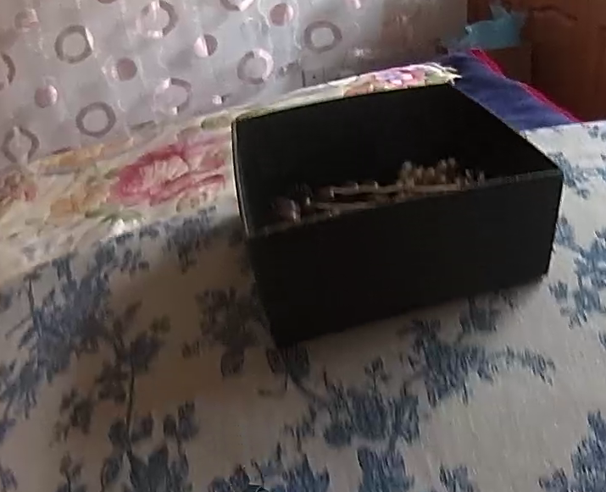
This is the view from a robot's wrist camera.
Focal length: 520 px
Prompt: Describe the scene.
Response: An open black box sits on a pale cloth with a blue floral pattern, with some beaded-looking items inside it. Behind it are another cloth with pink flowers and a pale curtain-like sheet with circles on it. Part of a brown wooden surface shows at the top right.

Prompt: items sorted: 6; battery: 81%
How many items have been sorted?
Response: 6 items have been sorted.

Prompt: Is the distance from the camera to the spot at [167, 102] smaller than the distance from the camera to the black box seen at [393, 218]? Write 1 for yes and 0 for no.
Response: 0

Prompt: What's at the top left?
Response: It's a pale, curtain-like sheet patterned with circles and dots.

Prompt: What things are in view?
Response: Open box, beaded-looking items, floral cloths, circle-patterned sheet, brown wooden surface

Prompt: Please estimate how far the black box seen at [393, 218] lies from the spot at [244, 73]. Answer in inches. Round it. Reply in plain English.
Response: A straight line from the black box seen at [393, 218] to the spot at [244, 73] would be 79 inches long.

